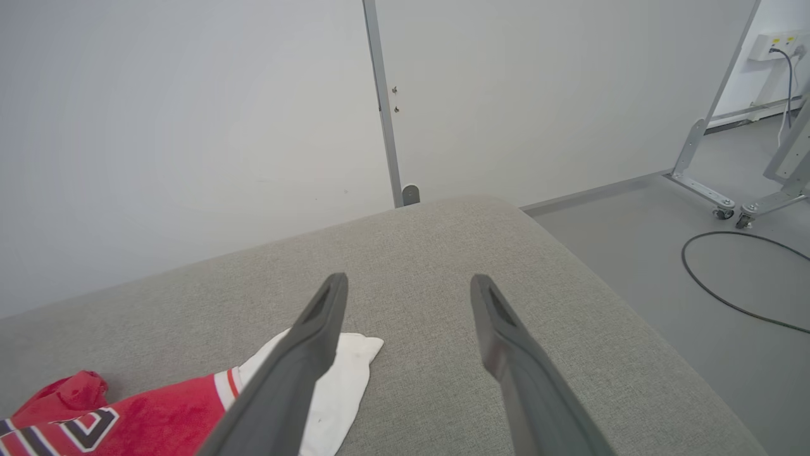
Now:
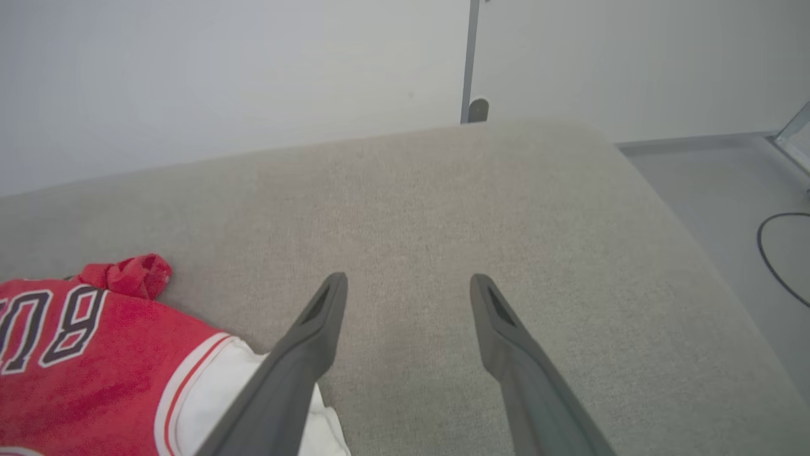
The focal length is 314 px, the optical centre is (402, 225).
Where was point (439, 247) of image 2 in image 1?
[366, 322]
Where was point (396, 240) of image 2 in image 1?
hidden
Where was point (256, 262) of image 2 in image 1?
[193, 365]
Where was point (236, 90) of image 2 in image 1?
[184, 207]
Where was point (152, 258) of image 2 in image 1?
[91, 374]
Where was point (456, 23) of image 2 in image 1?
[373, 130]
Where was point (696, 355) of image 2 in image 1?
[601, 380]
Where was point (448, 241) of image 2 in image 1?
[374, 315]
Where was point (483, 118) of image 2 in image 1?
[416, 200]
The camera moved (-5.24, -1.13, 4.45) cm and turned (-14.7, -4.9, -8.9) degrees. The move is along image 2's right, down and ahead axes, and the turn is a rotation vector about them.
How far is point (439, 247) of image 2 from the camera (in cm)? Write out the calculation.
In image 1: (366, 322)
Lens distortion: small
Corrected for the turn = (366, 322) rotated by (14.7, 4.9, 8.9) degrees = (386, 234)
Disparity in x = 386 - 439 = -53 px
Pixels from centre = 386 - 402 = -16 px
Depth = (focal length * move right - pixels from centre * move ahead) / disparity = (314 * (-5.24) - (-16) * 4.45) / (-53) = (-1645.36 - (-71.2)) / (-53) = -1574.16 / (-53) = 29.7 cm
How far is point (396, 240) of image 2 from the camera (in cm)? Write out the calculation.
In image 1: hidden, so can't triangulate
Depth by eye ~ 30.6 cm
